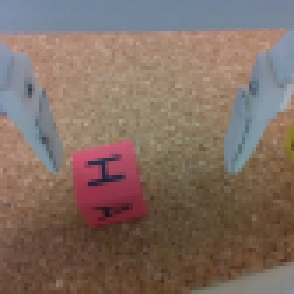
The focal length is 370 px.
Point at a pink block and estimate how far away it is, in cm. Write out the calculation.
Position in the image: (106, 183)
Opposite edges: (101, 149), (115, 222)
Span in the image = √((115 − 101)² + (222 − 149)²) = 74 px
Real span ≈ 4.2 cm
Depth = focal length × real span / span in the image = 370 × 4.2 / 74 = 21.0 cm
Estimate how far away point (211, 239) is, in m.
0.21
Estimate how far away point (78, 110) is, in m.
0.26
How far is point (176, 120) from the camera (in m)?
0.25
